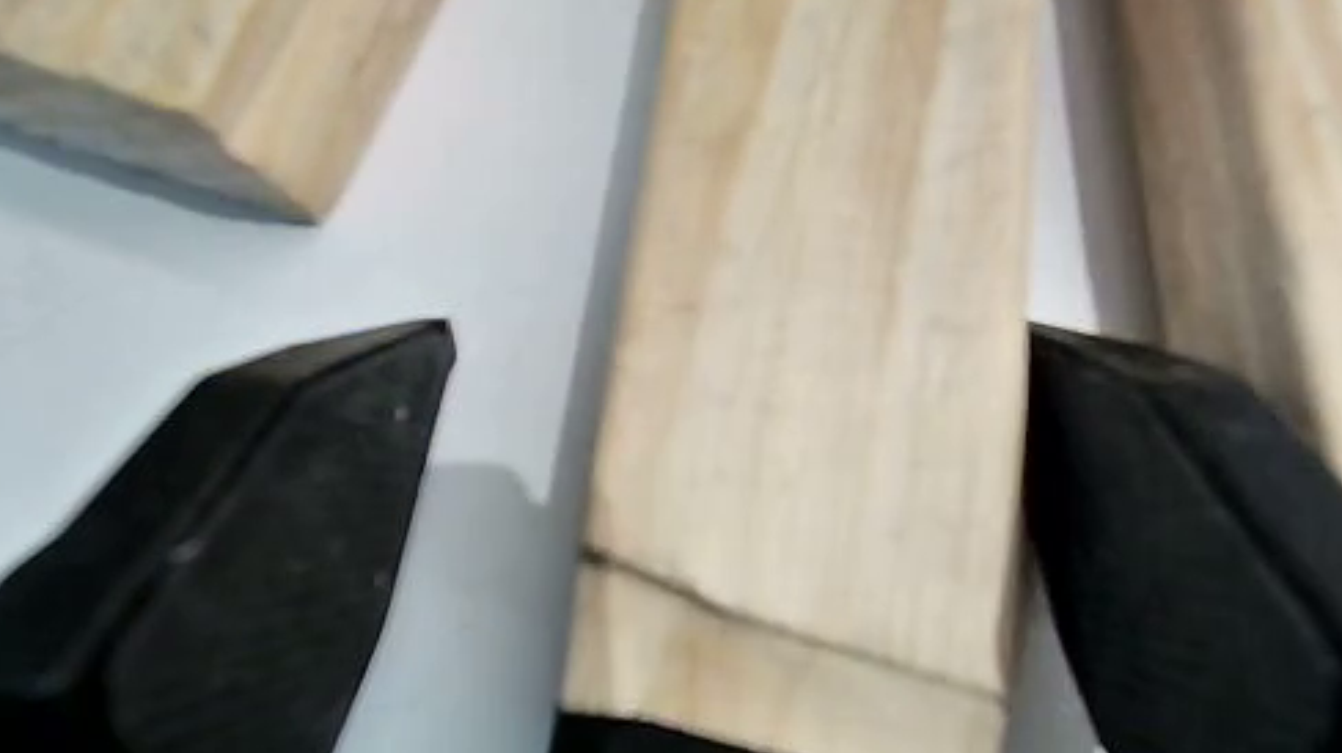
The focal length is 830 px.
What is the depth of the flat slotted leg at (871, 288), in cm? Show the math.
Real size ≈ 4.1 cm
Edges: (630, 261), (1024, 306)
Size in pixels = √((1024 - 630)² + (306 - 261)²) = 397 px
Distance from the camera = focal length · real size / size in pixels = 830 · 4.1 / 397 = 8.6 cm
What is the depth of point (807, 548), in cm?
7.6
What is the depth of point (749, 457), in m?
0.079
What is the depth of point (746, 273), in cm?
8.7
